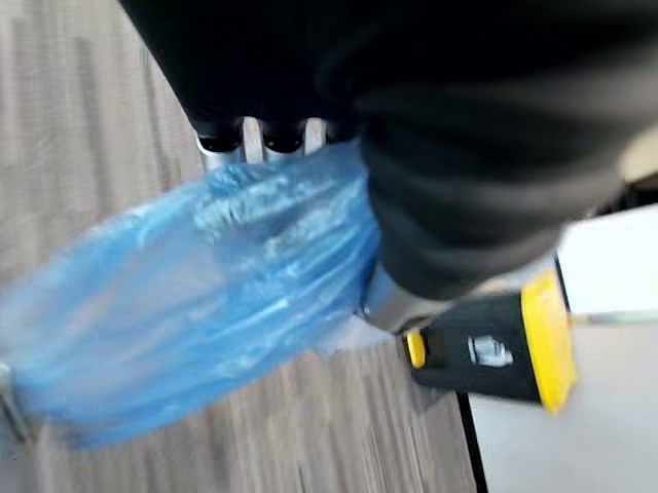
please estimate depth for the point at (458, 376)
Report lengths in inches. Roughly 40.4 in from the viewpoint.
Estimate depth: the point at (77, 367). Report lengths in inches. Depth: 3.5 in.
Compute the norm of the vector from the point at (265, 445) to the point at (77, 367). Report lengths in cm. I'd say 69.1 cm.
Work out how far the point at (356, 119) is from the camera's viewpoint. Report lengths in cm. 8.1 cm.
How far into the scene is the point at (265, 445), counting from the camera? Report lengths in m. I'd estimate 0.679 m.
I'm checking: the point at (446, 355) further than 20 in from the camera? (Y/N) Y
